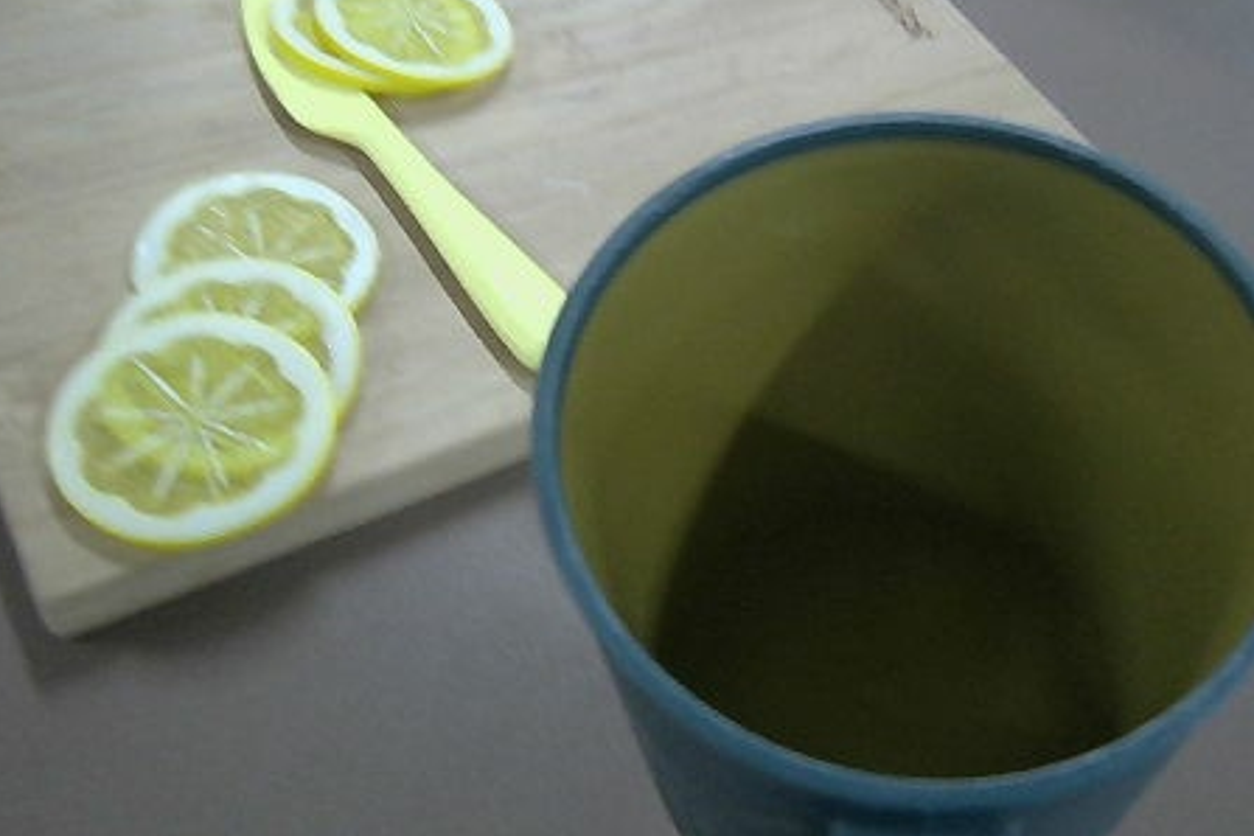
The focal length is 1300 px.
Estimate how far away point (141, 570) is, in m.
0.275
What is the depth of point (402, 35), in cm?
38.3
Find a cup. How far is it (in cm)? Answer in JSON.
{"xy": [991, 643], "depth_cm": 18.6}
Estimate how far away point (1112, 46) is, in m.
0.511
